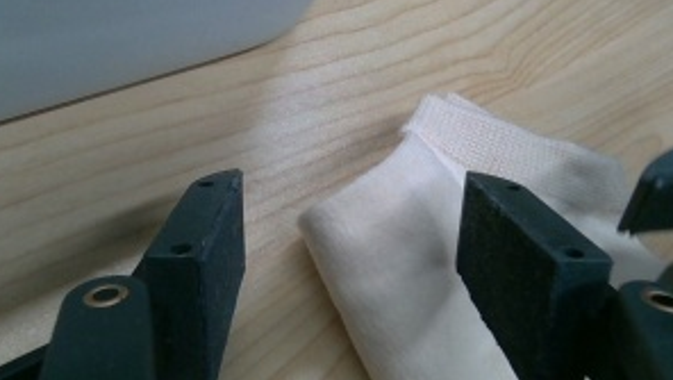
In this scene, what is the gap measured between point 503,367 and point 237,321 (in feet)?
0.190

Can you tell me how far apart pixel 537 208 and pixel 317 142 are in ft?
0.250

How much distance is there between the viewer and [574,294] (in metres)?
0.067

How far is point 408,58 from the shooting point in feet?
0.583

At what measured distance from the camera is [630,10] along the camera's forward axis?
268 mm

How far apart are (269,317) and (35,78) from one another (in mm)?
74

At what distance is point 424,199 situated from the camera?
0.346 feet

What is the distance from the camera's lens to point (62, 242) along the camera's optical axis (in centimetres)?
10.4

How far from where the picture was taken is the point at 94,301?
0.061 meters

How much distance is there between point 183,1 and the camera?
0.346 feet

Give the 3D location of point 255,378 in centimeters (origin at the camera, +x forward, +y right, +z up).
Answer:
(11.0, -1.8, -4.2)

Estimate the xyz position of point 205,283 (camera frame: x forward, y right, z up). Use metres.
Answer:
(0.068, -0.018, -0.013)

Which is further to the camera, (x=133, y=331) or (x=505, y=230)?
(x=505, y=230)

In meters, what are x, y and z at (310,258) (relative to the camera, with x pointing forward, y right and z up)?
(0.128, -0.007, -0.018)

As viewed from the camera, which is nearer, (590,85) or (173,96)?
(173,96)

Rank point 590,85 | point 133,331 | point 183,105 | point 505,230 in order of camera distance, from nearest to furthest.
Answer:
point 133,331 < point 505,230 < point 183,105 < point 590,85

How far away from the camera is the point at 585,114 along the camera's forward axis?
0.681 feet

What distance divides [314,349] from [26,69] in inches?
3.45

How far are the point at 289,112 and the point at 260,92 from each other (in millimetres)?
11

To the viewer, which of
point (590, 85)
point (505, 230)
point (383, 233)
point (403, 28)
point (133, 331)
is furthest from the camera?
point (590, 85)

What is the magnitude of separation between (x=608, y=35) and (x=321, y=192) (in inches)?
7.43

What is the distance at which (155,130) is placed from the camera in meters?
0.125
